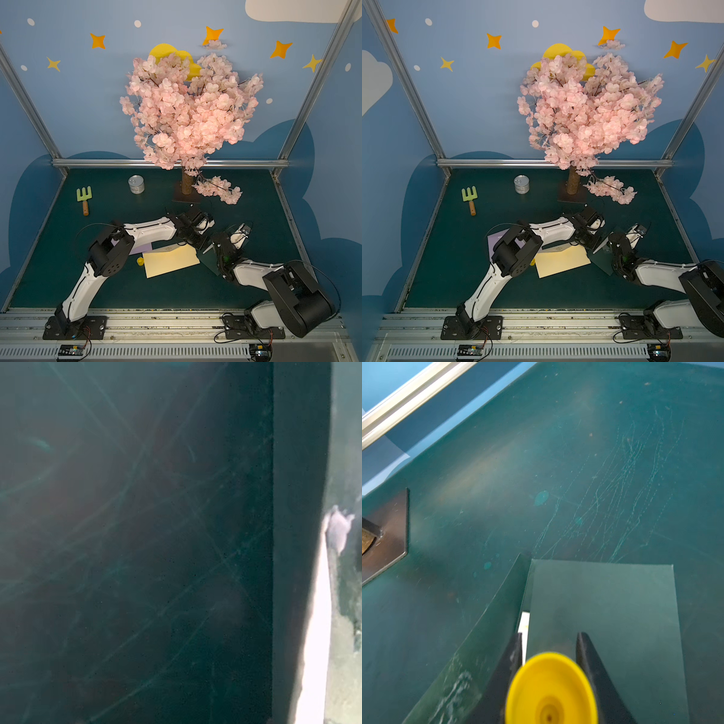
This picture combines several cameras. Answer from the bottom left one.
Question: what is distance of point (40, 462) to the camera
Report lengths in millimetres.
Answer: 82mm

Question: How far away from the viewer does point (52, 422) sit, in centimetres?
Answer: 8.3cm

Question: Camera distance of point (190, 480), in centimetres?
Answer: 8.7cm

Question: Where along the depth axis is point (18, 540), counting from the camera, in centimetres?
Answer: 8.1cm

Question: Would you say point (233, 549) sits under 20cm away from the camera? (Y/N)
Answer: Y

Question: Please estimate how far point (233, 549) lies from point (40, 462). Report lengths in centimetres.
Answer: 4.3cm

